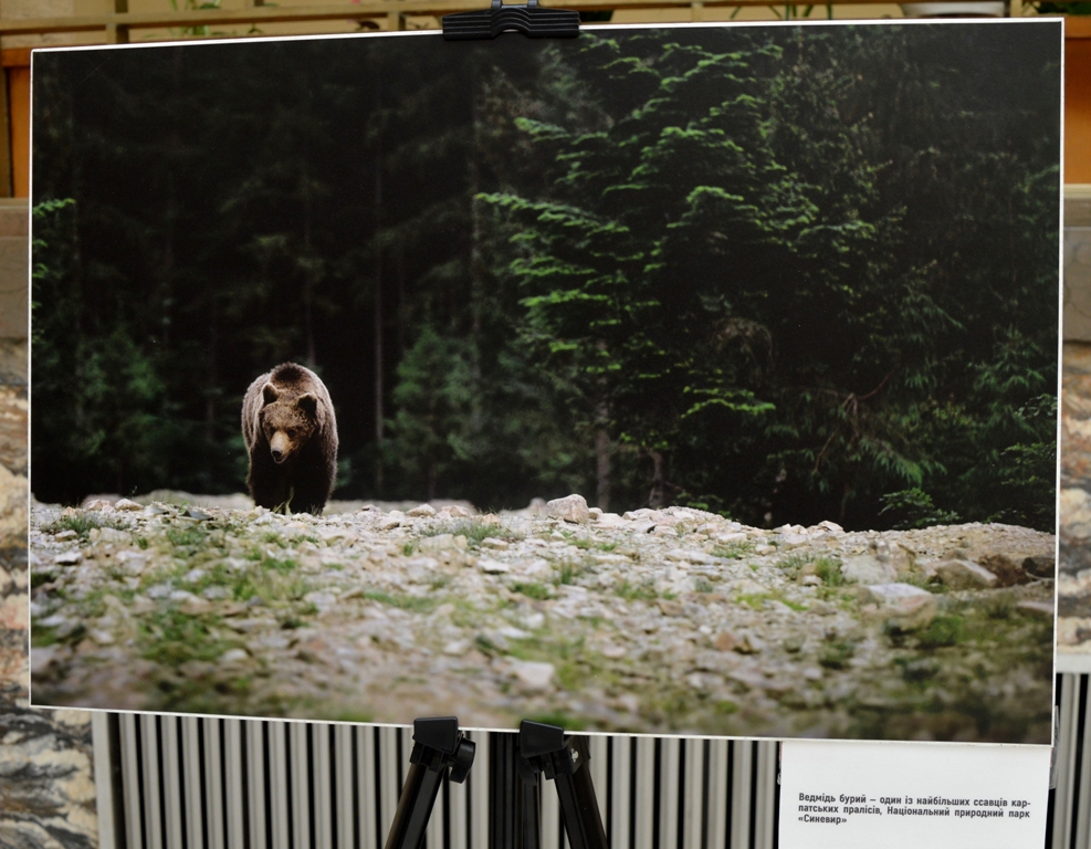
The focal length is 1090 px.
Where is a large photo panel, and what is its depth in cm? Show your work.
Pixel: (556, 377)
Endpoints: (38, 377), (1051, 377)
Apparent span = 1051 - 38 = 1013 px
Physical span: about 88.0 cm
Distance = focal length * physical span / apparent span = 1090 * 88.0 / 1013 = 94.7 cm
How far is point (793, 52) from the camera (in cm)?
91.6
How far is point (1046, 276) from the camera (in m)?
0.910
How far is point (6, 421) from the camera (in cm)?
125.1
